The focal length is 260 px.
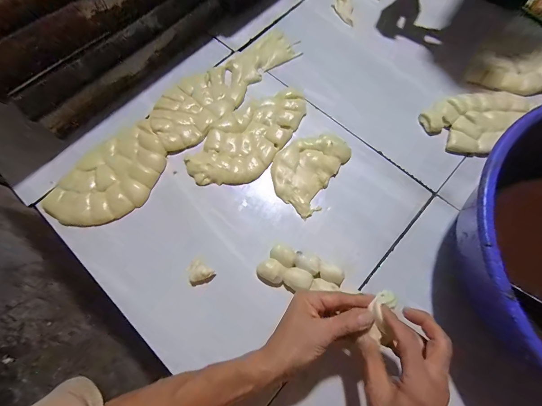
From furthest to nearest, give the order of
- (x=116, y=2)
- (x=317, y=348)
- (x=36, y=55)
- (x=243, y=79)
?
1. (x=243, y=79)
2. (x=116, y=2)
3. (x=36, y=55)
4. (x=317, y=348)

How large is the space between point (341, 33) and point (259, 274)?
55.6 centimetres

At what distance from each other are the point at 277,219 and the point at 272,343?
0.206 meters

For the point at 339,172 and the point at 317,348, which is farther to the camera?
the point at 339,172

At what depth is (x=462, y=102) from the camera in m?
0.503

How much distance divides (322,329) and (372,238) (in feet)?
0.668

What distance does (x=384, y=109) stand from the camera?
20.98 inches

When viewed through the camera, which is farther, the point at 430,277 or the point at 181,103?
the point at 181,103

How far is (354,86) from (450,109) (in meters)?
0.187

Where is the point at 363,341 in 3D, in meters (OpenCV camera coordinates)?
(0.103, 0.154, 0.289)

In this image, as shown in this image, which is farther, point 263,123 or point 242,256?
point 263,123

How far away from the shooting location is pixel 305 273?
398 millimetres

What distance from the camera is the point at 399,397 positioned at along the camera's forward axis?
24.4cm

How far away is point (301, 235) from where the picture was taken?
17.31 inches

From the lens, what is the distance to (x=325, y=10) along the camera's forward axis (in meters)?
0.608

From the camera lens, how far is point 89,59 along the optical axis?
43.1 centimetres

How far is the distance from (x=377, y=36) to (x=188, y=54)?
42.5 cm

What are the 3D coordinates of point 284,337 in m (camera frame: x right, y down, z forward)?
(0.015, 0.148, 0.286)

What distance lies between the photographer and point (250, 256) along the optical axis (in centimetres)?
44.1

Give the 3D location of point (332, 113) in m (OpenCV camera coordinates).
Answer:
(0.128, -0.185, 0.536)

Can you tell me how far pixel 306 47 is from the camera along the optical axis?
569mm

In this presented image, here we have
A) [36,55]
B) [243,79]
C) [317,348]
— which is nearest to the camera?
[317,348]

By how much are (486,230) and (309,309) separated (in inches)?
8.43
